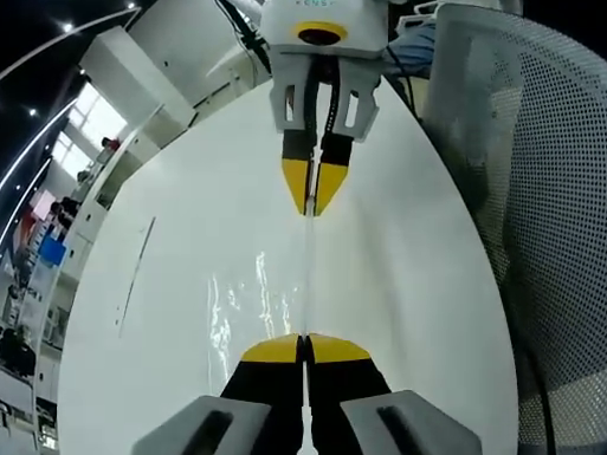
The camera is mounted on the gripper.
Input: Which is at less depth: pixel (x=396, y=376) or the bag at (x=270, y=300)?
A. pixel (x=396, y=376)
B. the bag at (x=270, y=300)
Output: A
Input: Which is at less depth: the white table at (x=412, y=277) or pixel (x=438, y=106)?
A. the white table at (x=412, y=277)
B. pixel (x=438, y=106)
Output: A
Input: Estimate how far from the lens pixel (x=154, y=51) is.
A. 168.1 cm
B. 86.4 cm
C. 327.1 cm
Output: C
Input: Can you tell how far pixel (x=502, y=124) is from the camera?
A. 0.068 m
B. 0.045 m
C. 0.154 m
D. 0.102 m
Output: C
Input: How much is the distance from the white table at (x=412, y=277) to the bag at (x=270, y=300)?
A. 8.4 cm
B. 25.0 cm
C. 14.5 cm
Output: C
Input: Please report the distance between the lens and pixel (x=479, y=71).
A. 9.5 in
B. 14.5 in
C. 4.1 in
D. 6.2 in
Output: D
